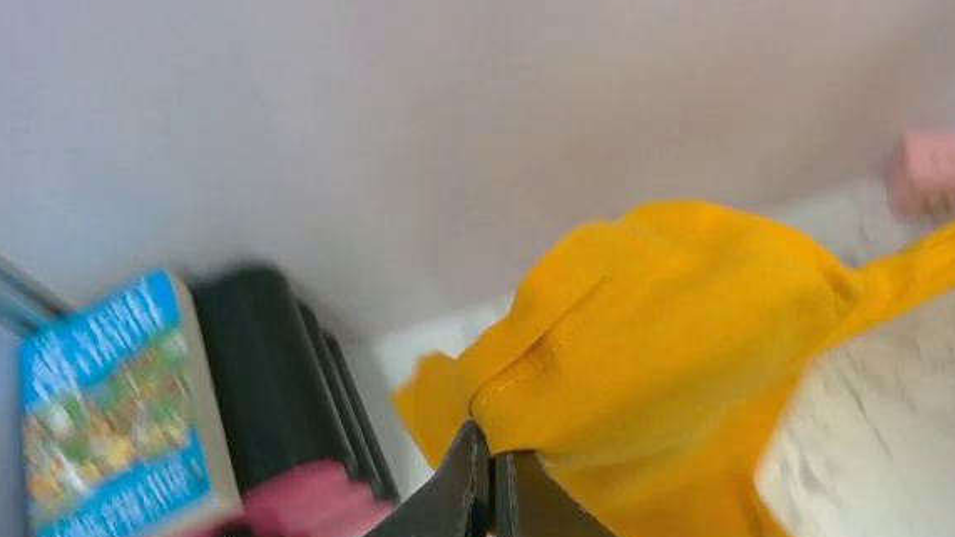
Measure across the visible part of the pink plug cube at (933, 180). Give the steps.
Real size ≈ 8.1 cm
Endpoints: (933, 131), (933, 214)
Apparent size = 214 − 131 = 83 px
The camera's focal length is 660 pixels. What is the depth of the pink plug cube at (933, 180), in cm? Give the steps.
Depth = focal length × real size / apparent size = 660 × 8.1 / 83 = 64.4 cm
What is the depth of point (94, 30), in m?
0.356
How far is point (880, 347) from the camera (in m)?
0.605
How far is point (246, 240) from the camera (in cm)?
52.0
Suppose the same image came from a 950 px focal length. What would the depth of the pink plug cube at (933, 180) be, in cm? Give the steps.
Depth = focal length × real size / apparent size = 950 × 8.1 / 83 = 92.7 cm
